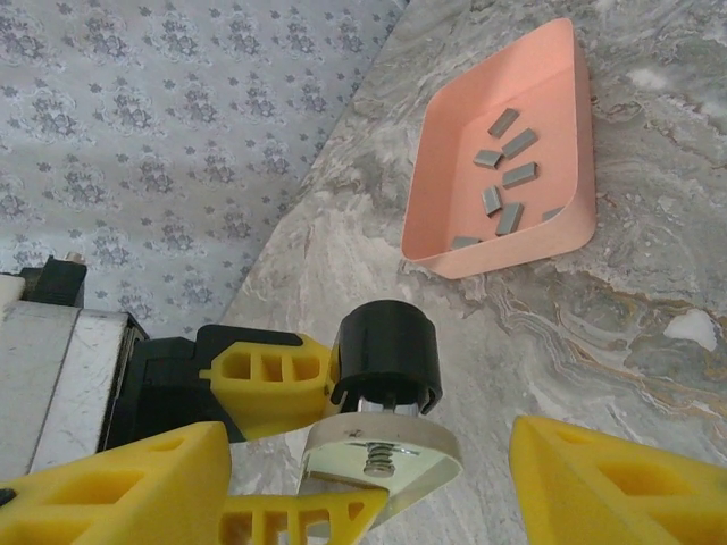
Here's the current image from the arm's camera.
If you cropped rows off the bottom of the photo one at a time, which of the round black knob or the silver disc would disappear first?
The silver disc.
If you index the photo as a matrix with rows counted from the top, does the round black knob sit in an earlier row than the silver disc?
Yes.
